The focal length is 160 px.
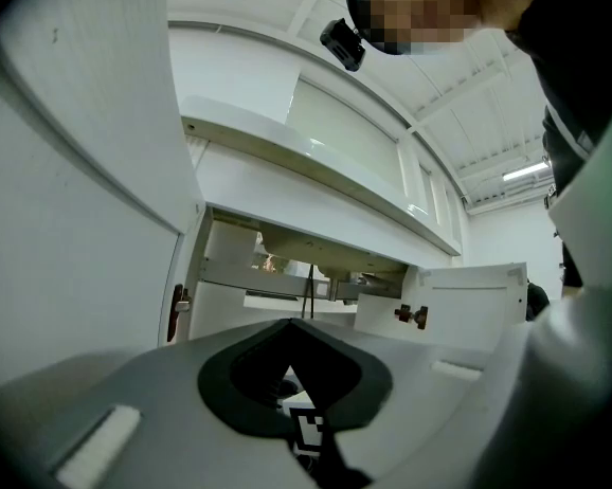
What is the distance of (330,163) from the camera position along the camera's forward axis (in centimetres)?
22.9

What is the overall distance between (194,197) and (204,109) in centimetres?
13.5

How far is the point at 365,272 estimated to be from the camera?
22.69 inches

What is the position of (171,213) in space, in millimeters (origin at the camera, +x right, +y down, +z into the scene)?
(-94, -22, 88)

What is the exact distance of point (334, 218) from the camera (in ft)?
0.87

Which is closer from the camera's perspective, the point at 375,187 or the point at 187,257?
the point at 187,257

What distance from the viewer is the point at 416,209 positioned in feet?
1.17

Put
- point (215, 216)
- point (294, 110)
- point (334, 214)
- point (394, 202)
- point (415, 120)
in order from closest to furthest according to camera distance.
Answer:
1. point (334, 214)
2. point (394, 202)
3. point (215, 216)
4. point (294, 110)
5. point (415, 120)

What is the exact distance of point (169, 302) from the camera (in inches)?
4.53

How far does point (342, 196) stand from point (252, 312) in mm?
578

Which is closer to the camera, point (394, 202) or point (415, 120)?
point (394, 202)

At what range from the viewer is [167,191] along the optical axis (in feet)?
0.25

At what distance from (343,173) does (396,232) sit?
0.21 metres

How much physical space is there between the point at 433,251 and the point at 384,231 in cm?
29.9

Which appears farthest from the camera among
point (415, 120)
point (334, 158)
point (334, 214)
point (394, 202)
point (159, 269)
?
point (415, 120)

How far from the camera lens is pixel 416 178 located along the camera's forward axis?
5.529 ft

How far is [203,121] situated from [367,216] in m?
0.32

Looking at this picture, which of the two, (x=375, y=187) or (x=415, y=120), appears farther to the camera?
(x=415, y=120)

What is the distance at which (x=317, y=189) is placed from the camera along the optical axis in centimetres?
25.7

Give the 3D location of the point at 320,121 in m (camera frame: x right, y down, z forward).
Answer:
(0.151, -1.106, 1.222)

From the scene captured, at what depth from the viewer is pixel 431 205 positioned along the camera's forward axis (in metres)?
2.23

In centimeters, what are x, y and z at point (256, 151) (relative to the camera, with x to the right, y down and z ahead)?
(-6.8, -13.3, 20.1)

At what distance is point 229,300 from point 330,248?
47.4 cm
